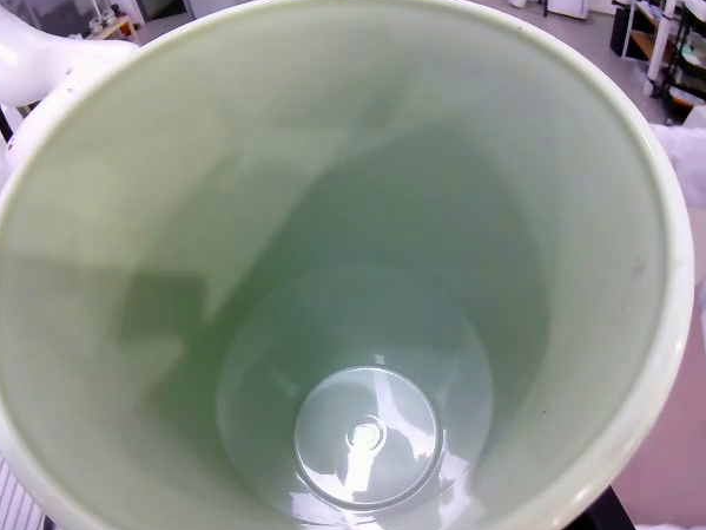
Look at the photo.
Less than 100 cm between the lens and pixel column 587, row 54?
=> No.
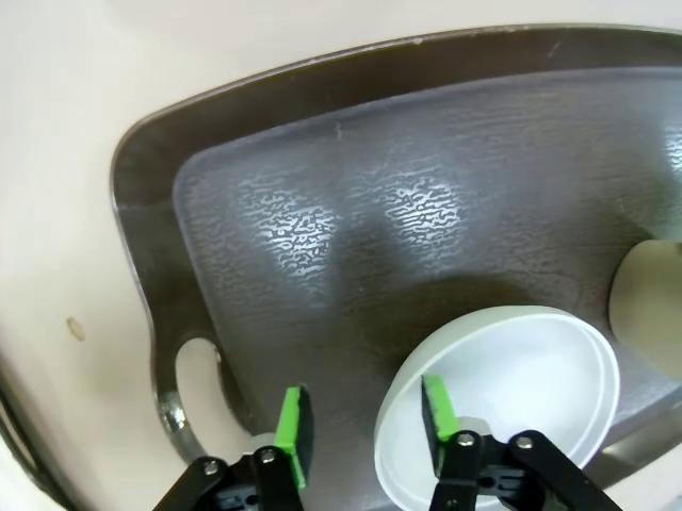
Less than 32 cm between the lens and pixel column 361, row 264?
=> Yes.
